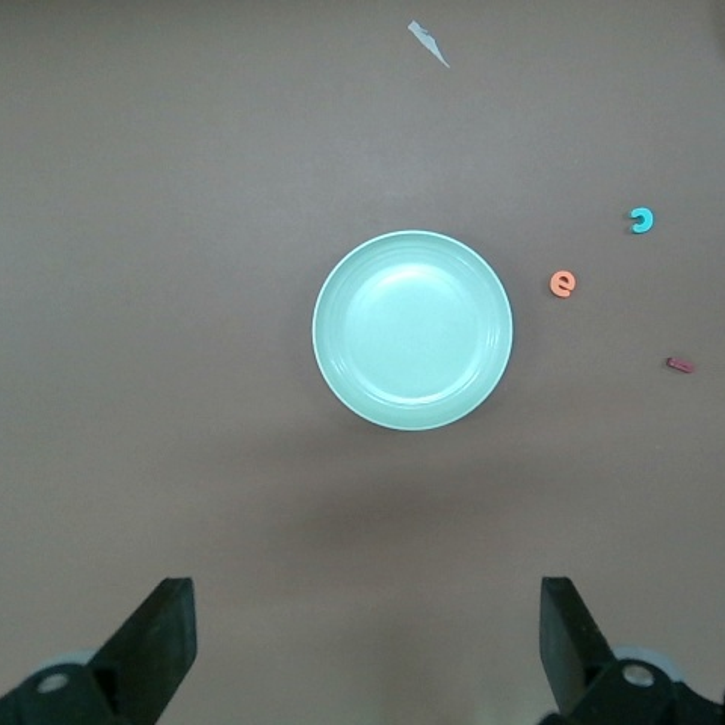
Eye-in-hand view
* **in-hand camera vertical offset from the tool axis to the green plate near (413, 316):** up: 77 mm
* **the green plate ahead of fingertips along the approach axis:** 439 mm
